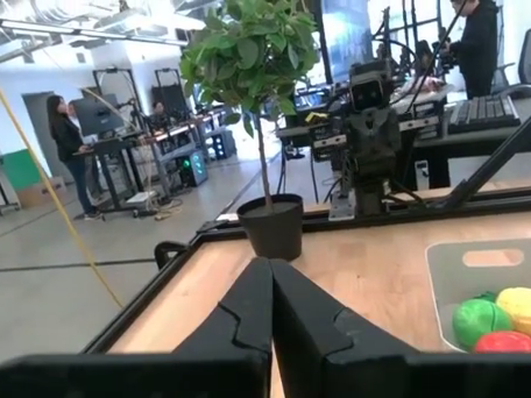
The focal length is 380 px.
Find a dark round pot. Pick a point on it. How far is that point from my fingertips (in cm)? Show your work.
Where the fingertips would meet: at (273, 279), depth ≈ 11.0 cm
Dark round pot: at (273, 228), depth ≈ 63.2 cm
Forward = object depth − fingertip depth = 63.2 − 11.0 = 52.2 cm
Right of the fingertips ≈ 4.8 cm
Down from the fingertips ≈ 0.7 cm
Total distance = √(forward² + right² + down²) = √(52.2² + 4.8² + 0.7²) = 52.4 cm
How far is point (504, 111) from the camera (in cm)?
96.4
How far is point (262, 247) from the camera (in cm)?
65.6
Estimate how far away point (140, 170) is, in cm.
497.7
